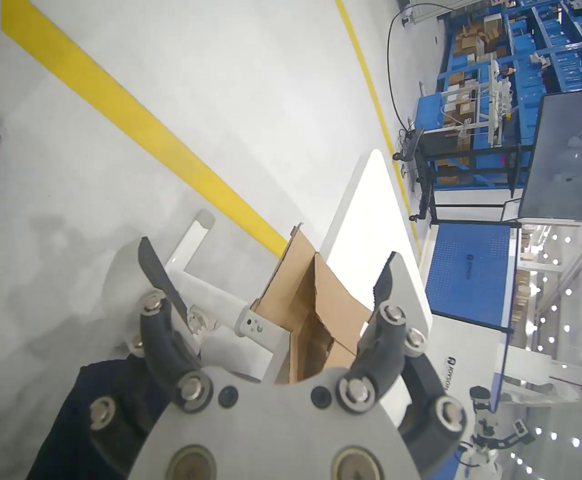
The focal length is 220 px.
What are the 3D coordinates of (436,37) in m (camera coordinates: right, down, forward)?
(2.549, -3.327, 3.156)

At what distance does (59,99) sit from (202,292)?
1.928 ft

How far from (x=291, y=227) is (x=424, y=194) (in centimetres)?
227.6

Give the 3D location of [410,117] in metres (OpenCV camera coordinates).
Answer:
(1.506, -1.442, 2.385)

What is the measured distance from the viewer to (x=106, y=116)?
552 mm

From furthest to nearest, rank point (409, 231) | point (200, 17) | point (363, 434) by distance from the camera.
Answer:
point (409, 231) > point (200, 17) > point (363, 434)

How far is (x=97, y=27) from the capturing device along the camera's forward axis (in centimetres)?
50.3

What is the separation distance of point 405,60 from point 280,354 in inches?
122.81

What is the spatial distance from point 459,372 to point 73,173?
3.830m

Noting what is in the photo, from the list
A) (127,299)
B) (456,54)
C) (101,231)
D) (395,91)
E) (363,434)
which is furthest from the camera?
(456,54)

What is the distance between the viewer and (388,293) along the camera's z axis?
0.099 m

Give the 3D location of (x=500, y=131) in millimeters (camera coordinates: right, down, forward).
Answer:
(2130, -1078, 1909)

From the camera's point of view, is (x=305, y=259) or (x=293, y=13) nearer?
(x=305, y=259)

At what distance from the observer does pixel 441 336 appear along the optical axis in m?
2.846

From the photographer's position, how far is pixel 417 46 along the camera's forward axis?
96.31 inches

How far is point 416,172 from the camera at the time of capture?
2.736 meters

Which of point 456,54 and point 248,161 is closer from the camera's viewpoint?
point 248,161

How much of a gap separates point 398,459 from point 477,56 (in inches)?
211.31

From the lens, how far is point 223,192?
0.825 m

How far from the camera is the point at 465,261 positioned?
10.188 feet

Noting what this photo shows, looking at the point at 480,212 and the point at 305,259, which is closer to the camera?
the point at 305,259

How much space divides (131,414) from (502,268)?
13.490 ft

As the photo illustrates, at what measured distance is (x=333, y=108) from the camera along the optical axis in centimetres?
129.7
